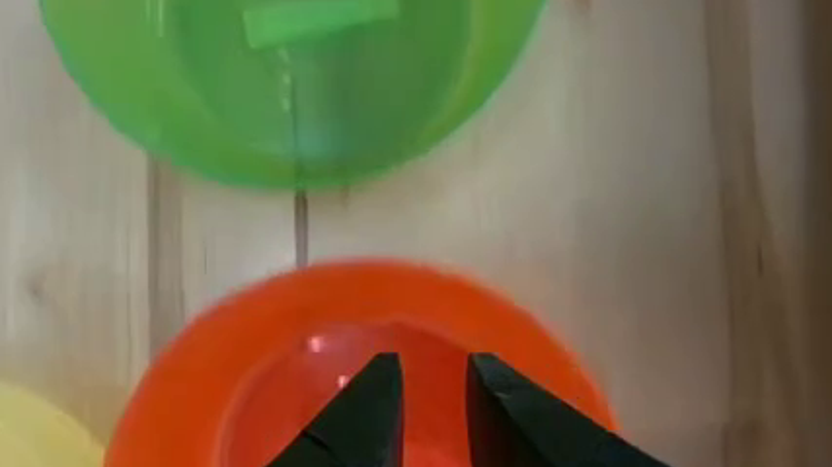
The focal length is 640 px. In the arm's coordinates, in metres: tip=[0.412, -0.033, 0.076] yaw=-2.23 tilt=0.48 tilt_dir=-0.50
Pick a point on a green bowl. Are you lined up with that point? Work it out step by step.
Green bowl: pixel (287, 55)
Going straight down, the gripper lands at: (444, 379)
Gap right in the image: about -0.045 m
Gap up in the image: about 0.094 m
Image right, in the arm's axes = (cos(yaw), sin(yaw)) = (cos(-2.23), sin(-2.23)) = (-0.612, -0.790)
Image up, in the arm's axes = (-sin(yaw), cos(yaw)) = (0.790, -0.612)
Move = gap right * image right + gap up * image up = -0.045 * (-0.612, -0.790) + 0.094 * (0.790, -0.612) = (0.102, -0.022) m
Goal = tip + move = (0.412, -0.033) + (0.102, -0.022) = (0.514, -0.055) m
Length of the move = sqrt(0.102^2 + (-0.022)^2) = 0.104 m
Lined up (within 0.02 m)? 0.104 >= 0.02, so no
